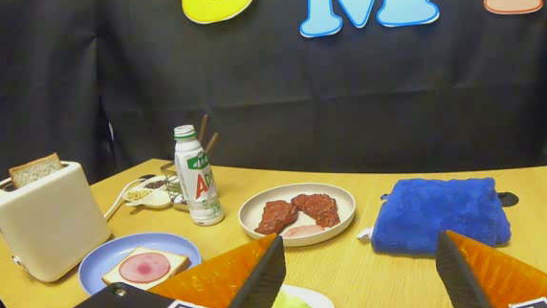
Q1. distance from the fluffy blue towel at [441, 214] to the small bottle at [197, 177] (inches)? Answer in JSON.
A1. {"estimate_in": 15.7}

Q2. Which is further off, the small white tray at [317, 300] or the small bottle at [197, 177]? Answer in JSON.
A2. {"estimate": "small bottle"}

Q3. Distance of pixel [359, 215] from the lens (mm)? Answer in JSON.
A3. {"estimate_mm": 535}

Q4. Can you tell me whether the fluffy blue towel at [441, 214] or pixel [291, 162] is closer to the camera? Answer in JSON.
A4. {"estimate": "fluffy blue towel at [441, 214]"}

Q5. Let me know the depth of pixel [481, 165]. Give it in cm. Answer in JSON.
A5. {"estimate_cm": 65.6}

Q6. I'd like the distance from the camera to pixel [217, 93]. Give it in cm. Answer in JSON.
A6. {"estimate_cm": 88.0}

